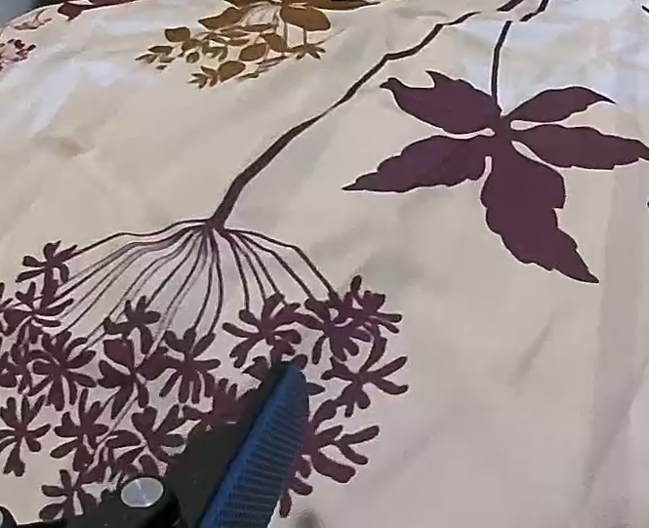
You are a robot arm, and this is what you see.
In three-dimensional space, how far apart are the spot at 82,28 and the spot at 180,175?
24.3cm

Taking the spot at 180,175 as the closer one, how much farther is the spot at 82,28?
15.5cm

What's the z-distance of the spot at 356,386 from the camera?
17.3cm

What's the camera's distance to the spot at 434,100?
27.1cm

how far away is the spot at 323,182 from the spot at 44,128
18.3cm

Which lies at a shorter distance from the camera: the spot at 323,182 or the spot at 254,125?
The spot at 323,182

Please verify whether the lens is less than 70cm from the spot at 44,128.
Yes

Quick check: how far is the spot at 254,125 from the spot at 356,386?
14.8cm

